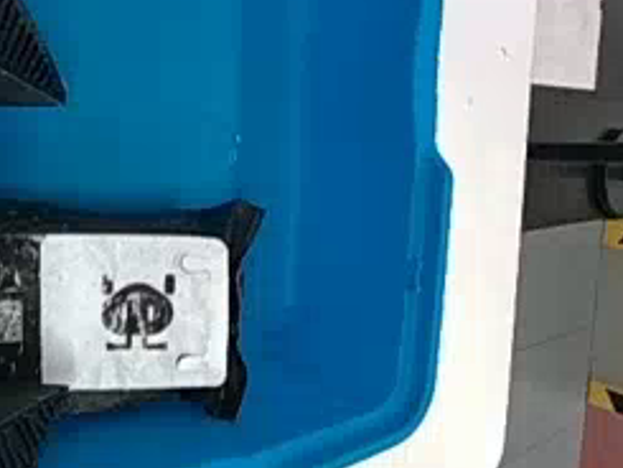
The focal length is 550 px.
measured distance the black packet located at <133, 265> to pixel <451, 370> ... 270 millimetres.
distance between pixel <6, 296> and pixel <59, 357> ... 26 millimetres.
spatial distance pixel <179, 382> to pixel <120, 24> ... 142 millimetres.
the black packet located at <133, 265> depth estimate ... 181 millimetres.
pixel <179, 382> compared to pixel <6, 296>, nearer ... Pixel <6, 296>.
farther of pixel <191, 92> and pixel <451, 370> ... Pixel <451, 370>.
pixel <268, 230> z-depth ... 269 millimetres.
